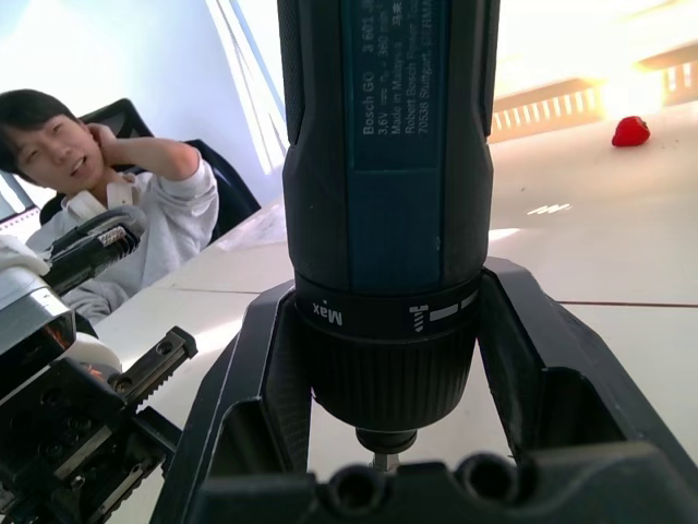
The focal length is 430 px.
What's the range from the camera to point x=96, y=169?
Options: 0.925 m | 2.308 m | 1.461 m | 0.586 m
0.925 m
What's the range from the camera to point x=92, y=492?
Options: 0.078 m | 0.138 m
0.138 m
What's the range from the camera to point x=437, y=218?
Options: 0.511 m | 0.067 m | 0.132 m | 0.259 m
0.067 m
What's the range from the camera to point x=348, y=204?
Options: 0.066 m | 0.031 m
0.066 m
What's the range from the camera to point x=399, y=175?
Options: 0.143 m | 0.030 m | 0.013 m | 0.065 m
0.065 m
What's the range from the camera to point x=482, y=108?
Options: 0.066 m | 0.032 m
0.066 m
